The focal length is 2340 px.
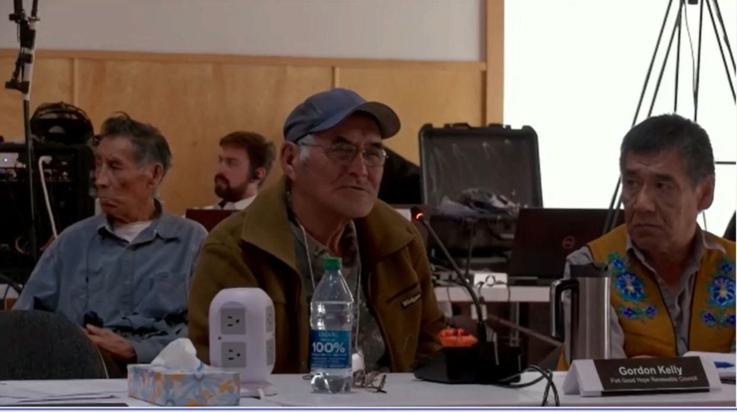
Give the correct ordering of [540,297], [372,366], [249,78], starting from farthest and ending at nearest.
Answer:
[249,78] > [540,297] > [372,366]

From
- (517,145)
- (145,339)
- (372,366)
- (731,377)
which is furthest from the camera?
(517,145)

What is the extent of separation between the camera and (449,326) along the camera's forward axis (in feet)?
24.4

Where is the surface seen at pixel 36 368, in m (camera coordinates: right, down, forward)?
(-0.56, 0.27, 3.96)

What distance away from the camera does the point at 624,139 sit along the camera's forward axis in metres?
4.85

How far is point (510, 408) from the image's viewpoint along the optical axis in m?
3.18

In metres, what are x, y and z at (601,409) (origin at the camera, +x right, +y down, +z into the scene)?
(0.32, 0.28, 3.24)

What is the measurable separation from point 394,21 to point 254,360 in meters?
10.1

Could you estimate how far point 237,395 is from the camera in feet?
10.6

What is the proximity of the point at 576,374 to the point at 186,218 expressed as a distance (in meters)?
3.63

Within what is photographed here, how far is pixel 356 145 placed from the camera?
15.7 ft

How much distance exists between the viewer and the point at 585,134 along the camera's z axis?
45.7 ft

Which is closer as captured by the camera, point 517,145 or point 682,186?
point 682,186

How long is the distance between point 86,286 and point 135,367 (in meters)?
2.91

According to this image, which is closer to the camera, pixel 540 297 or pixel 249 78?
pixel 540 297

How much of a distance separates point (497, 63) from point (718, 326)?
30.0 feet

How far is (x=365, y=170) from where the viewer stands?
4796 mm

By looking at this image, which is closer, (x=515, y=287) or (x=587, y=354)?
(x=587, y=354)

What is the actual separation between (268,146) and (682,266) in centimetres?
628

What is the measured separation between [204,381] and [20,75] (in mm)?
5140

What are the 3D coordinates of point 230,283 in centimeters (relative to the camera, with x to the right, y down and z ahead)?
(-27, 15, 450)

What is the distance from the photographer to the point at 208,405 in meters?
3.16

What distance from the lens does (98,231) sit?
6.38 meters
